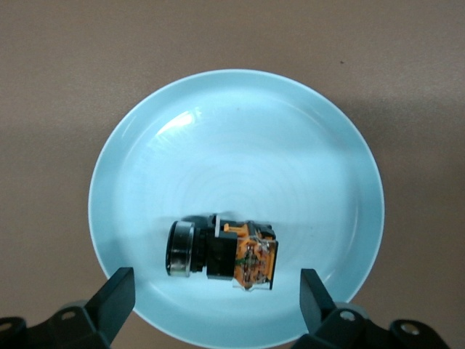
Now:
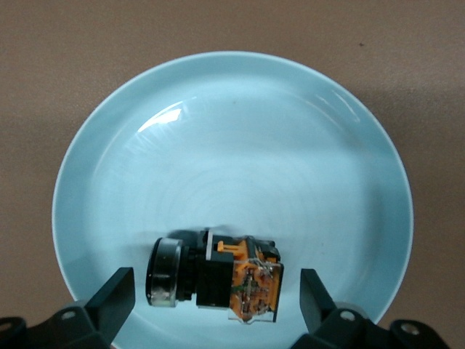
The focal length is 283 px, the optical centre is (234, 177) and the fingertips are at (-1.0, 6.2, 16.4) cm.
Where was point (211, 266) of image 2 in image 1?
[219, 243]
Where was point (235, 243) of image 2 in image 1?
[239, 226]
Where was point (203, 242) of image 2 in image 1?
[212, 223]
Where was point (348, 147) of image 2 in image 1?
[332, 147]
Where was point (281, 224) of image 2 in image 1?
[277, 211]
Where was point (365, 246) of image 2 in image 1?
[346, 230]
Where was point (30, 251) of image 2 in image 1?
[66, 233]
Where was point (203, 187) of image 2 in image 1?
[211, 180]
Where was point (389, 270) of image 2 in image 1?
[365, 251]
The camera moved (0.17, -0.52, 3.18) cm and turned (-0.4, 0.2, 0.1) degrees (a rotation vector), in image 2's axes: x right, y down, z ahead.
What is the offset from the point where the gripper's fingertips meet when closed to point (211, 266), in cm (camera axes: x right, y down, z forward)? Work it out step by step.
Match in image 1: (219, 243)
Lens distortion: small
Without the rotation = (219, 243) rotated by (0.4, -0.2, -0.1) degrees = (218, 241)
Disparity in y = 241 - 266 = -25 px
Pixels from centre = 241 - 177 = 64 px
Depth = (focal length * move down - pixels from centre * move ahead) / disparity = (283 * (-0.52) - 64 * 3.18) / (-25) = (-147.16 - 203.52) / (-25) = -350.68 / (-25) = 14.0 cm
Right of the camera = (x - centre x) * depth / focal length = (211 - 234) * 14.0 / 283 = -1.1 cm
Down from the camera = (y - centre y) * depth / focal length = (266 - 177) * 14.0 / 283 = 4.4 cm
Offset = (right, down, depth) - fingertips = (-1.1, 4.4, 14.0) - (-1.0, 6.2, 16.4) = (-0.1, -1.8, -2.4) cm
If I closed now, would that point be between the fingertips? no
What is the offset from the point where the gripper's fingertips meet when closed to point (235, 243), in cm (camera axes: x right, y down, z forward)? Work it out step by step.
Match in image 1: (239, 226)
Lens distortion: small
Without the rotation = (239, 226) rotated by (0.4, -0.2, -0.1) degrees = (238, 224)
Disparity in y = 224 - 243 = -19 px
Pixels from centre = 224 - 177 = 47 px
Depth = (focal length * move down - pixels from centre * move ahead) / disparity = (283 * (-0.52) - 47 * 3.18) / (-19) = (-147.16 - 149.46) / (-19) = -296.62 / (-19) = 15.6 cm
Right of the camera = (x - centre x) * depth / focal length = (235 - 234) * 15.6 / 283 = 0.1 cm
Down from the camera = (y - centre y) * depth / focal length = (243 - 177) * 15.6 / 283 = 3.6 cm
Offset = (right, down, depth) - fingertips = (0.1, 3.6, 15.6) - (-1.0, 6.2, 16.4) = (1.1, -2.6, -0.8) cm
If I closed now, would that point be between the fingertips? no
